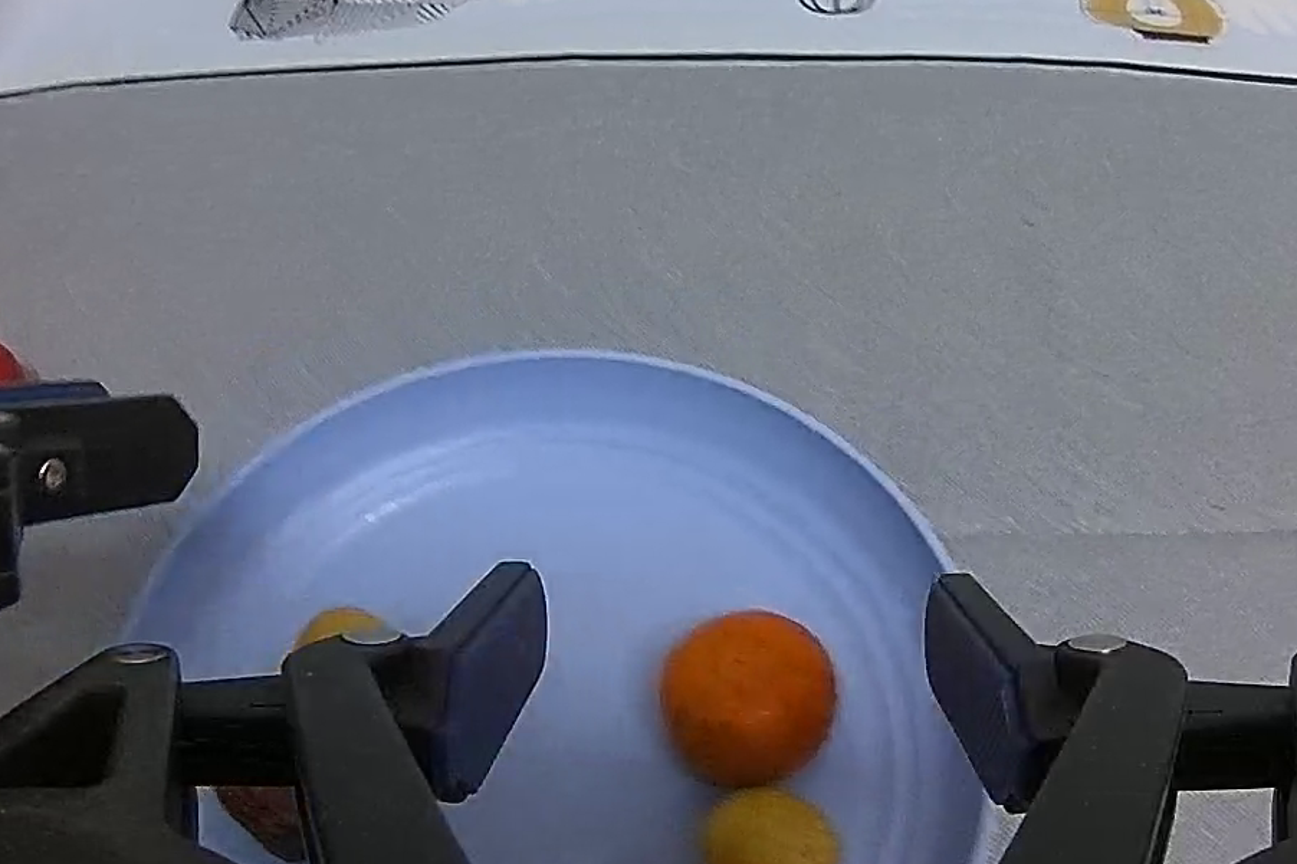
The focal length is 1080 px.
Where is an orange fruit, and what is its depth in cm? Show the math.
Position in the image: (742, 683)
Opposite edges: (666, 726), (832, 671)
Size in pixels = √((832 − 666)² + (726 − 671)²) = 175 px
Real size ≈ 3.7 cm
Distance = focal length × real size ÷ size in pixels = 1080 × 3.7 ÷ 175 = 22.8 cm
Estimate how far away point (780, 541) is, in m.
0.257
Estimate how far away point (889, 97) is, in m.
0.387
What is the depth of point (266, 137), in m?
0.390
